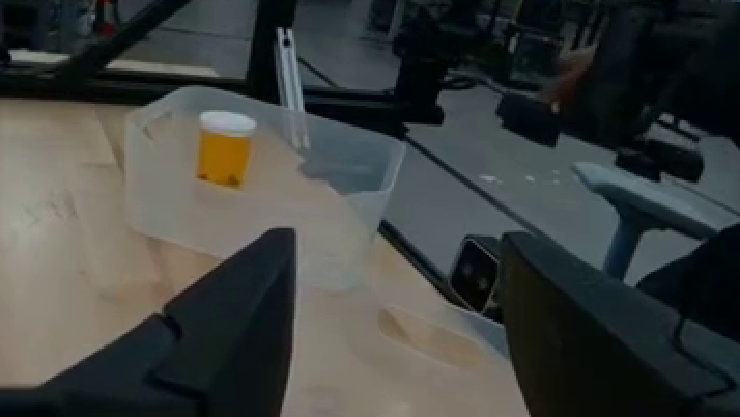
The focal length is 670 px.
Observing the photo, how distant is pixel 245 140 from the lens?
1.741 feet

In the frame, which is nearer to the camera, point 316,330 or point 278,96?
point 316,330

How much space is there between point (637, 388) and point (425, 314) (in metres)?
0.420

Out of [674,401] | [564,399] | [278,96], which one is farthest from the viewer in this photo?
[278,96]

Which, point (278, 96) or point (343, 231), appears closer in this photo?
point (343, 231)

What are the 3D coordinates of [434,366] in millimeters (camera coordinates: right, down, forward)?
(40, 98, 433)

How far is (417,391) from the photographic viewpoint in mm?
405

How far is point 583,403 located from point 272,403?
0.039m

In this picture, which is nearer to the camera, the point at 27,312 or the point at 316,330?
the point at 27,312

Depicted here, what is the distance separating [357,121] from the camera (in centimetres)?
87.2

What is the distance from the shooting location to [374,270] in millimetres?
522

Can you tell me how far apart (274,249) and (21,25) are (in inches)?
123.38

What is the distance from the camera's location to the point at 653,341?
0.071 metres

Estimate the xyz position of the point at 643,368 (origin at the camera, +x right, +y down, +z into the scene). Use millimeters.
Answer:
(27, 15, 67)

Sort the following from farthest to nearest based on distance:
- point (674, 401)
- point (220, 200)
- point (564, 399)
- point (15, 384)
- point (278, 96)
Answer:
point (278, 96) > point (220, 200) > point (15, 384) > point (564, 399) > point (674, 401)

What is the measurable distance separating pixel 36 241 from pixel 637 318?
1.464ft

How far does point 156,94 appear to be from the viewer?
728mm

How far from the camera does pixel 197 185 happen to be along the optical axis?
1.517 feet

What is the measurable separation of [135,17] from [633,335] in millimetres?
706

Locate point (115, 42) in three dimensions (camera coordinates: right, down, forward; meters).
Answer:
(-0.270, -0.175, 0.687)

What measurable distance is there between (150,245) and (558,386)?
431 millimetres

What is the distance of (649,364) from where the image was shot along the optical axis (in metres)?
0.067

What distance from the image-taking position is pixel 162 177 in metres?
0.467
